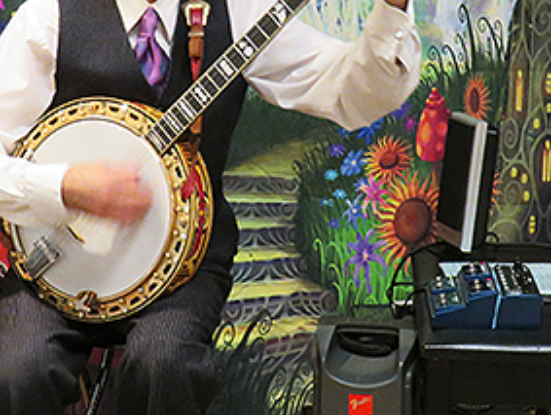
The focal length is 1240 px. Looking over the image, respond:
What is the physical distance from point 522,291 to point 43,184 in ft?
3.07

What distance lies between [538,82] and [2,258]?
1508mm

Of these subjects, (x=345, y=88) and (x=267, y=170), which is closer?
(x=345, y=88)

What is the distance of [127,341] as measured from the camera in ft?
8.01

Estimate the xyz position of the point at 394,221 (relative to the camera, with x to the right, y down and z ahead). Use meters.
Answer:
(0.32, 0.04, 3.33)

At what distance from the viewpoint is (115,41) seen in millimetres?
2549

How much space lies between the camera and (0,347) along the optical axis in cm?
239

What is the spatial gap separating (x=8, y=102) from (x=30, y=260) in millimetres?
329

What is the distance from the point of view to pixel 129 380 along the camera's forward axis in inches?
92.4

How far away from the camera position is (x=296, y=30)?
2.74 metres

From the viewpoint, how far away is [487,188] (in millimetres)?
2785

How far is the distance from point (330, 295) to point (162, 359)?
1.09 metres

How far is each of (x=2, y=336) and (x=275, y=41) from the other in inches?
34.3

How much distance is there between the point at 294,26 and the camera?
2.75 m

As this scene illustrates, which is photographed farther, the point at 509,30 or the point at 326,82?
the point at 509,30

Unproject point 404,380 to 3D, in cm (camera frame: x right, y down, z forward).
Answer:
(25, 34, 246)

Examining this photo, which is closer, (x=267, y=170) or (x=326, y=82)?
(x=326, y=82)

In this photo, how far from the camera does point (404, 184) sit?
331cm

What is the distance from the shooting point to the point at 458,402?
2.32 metres

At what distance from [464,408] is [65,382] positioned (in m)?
1.36

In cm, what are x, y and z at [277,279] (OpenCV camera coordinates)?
(0, 19, 335)
